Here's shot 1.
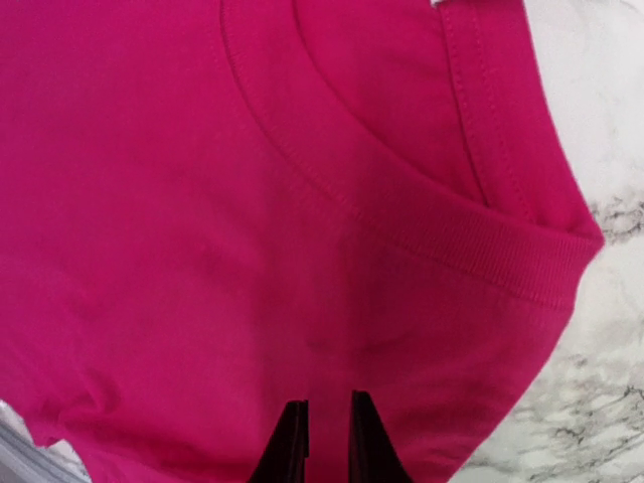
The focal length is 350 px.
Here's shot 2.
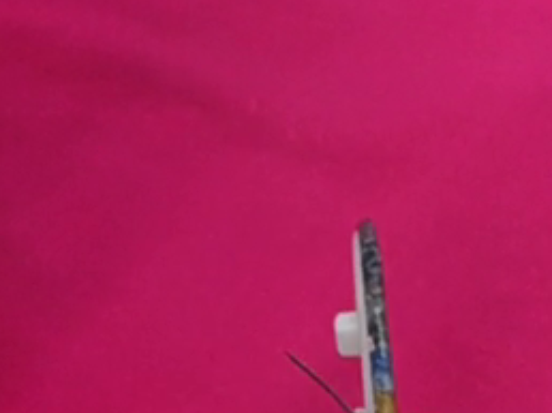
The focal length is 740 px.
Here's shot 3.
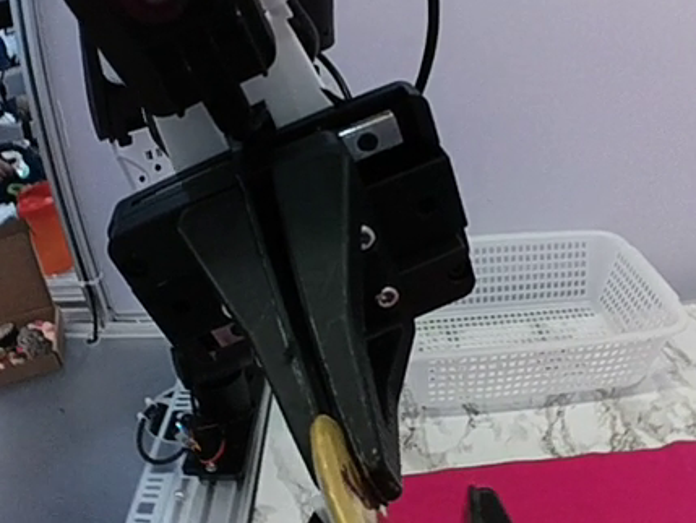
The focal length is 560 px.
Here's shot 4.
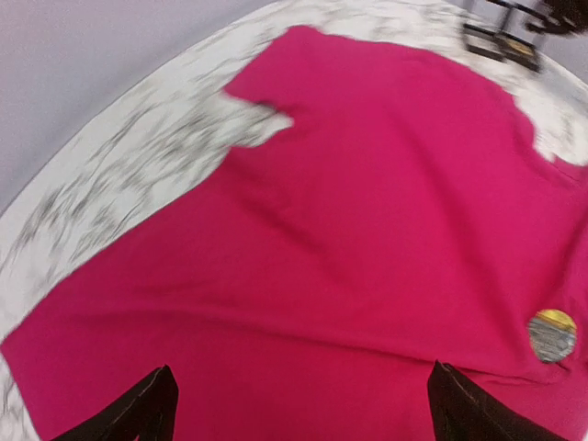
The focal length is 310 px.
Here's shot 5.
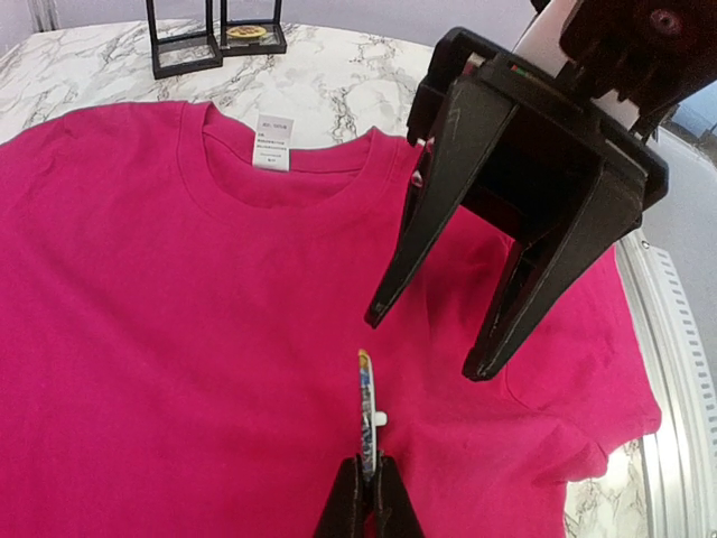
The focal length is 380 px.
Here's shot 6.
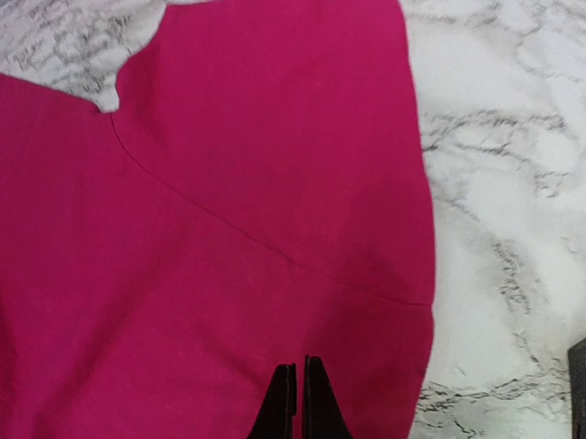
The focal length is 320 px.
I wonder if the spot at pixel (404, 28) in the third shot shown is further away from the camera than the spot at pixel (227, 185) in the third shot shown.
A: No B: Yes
B
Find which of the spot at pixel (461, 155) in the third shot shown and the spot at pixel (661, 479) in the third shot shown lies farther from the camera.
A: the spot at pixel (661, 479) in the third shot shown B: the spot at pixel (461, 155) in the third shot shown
B
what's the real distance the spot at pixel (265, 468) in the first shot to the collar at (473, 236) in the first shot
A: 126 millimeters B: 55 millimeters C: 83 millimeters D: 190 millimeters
C
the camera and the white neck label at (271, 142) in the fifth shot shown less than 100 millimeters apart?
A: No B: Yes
A
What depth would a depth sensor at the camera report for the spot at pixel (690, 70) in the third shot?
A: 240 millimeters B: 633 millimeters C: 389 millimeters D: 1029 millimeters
B
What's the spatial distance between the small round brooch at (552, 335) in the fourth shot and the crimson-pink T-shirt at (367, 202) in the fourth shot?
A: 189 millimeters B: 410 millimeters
A
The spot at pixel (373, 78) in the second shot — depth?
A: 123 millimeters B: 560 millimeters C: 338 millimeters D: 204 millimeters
D
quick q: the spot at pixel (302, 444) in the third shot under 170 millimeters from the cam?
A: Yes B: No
A
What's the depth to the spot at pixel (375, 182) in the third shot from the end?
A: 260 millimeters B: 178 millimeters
A
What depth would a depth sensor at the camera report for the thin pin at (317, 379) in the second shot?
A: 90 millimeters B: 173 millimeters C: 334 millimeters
B
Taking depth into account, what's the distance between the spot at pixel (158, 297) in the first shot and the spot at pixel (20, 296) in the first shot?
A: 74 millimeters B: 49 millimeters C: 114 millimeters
C
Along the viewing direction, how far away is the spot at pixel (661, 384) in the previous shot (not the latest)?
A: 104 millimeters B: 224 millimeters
B
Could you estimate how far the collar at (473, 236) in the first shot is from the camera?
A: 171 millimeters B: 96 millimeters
B
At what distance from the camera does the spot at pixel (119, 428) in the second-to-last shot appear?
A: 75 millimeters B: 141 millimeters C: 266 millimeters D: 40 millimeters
B
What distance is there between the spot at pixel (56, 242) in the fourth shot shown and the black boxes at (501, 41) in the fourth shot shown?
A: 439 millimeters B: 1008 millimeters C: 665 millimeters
C
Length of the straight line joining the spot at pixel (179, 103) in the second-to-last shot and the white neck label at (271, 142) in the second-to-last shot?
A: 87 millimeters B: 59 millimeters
A
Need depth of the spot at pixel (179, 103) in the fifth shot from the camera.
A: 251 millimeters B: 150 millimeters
A
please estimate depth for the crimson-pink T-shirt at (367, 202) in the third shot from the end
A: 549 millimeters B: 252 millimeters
B
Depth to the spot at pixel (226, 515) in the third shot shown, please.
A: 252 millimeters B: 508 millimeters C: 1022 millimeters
B
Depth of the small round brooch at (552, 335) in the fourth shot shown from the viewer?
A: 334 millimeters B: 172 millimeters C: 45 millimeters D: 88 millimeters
B
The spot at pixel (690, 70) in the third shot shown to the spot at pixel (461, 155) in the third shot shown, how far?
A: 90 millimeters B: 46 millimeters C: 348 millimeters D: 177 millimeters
C
